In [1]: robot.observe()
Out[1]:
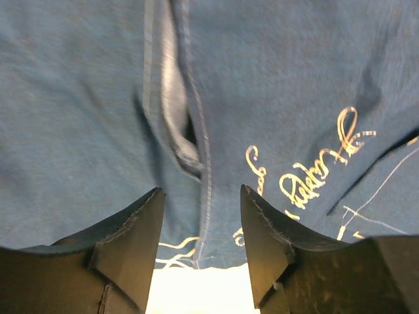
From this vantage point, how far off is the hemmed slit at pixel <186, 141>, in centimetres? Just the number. 18.1
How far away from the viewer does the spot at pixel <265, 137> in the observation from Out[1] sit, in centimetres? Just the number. 18.6
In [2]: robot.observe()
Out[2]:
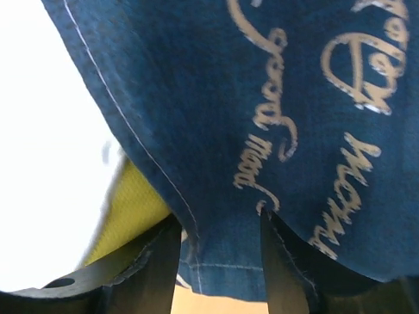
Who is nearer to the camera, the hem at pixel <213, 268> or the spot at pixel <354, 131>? spot at pixel <354, 131>
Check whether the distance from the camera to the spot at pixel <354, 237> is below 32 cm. yes
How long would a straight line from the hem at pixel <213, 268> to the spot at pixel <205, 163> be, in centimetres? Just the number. 6.0
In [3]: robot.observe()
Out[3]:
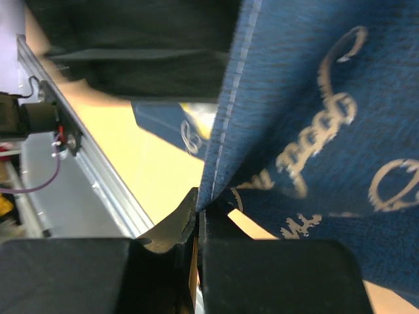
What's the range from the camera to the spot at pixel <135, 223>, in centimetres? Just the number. 41.2
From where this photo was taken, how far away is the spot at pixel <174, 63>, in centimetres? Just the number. 11.2
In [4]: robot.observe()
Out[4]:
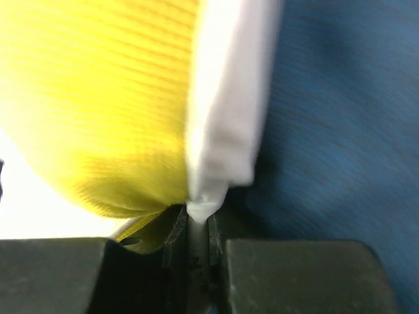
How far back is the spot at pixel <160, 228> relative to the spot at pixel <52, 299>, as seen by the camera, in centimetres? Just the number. 5.9
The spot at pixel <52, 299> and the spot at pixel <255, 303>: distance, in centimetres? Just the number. 2.4
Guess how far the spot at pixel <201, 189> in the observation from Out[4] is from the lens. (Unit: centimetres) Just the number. 10.6
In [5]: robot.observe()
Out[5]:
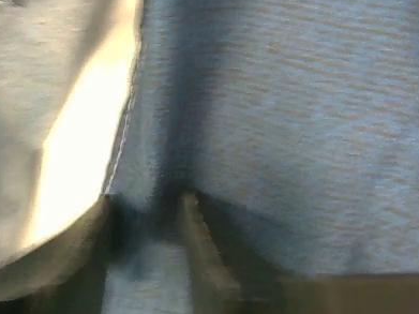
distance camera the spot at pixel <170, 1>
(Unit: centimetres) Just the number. 11.8
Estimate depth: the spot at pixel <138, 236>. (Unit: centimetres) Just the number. 13.6
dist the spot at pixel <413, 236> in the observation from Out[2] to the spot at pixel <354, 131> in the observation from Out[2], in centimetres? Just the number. 5.8
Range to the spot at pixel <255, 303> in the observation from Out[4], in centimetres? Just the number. 3.0
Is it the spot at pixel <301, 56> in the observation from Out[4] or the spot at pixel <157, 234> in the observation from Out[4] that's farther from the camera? spot at pixel <301, 56> in the observation from Out[4]
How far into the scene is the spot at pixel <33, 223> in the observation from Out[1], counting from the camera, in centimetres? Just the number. 22.1
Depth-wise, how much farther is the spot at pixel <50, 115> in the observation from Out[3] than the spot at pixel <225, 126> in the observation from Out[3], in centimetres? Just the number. 41.6
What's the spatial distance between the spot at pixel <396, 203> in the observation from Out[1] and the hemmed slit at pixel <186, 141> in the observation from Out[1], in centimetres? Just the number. 19.8
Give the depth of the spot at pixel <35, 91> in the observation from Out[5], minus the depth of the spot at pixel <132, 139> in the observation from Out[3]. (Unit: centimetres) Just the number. -23.2
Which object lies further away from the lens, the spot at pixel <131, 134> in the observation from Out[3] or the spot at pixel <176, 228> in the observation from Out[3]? spot at pixel <131, 134> in the observation from Out[3]
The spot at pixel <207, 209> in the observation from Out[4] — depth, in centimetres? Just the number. 10.6
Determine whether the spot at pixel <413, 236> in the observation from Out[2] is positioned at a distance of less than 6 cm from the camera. no
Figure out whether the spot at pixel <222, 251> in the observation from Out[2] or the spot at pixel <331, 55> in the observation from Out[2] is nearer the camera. spot at pixel <331, 55> in the observation from Out[2]
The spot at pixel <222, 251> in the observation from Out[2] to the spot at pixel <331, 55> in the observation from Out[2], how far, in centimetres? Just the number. 9.8
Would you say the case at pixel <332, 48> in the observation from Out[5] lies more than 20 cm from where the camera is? no
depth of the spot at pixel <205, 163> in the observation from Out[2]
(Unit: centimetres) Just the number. 13.8
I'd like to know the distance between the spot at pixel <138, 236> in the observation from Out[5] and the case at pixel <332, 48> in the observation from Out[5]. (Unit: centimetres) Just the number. 8.1
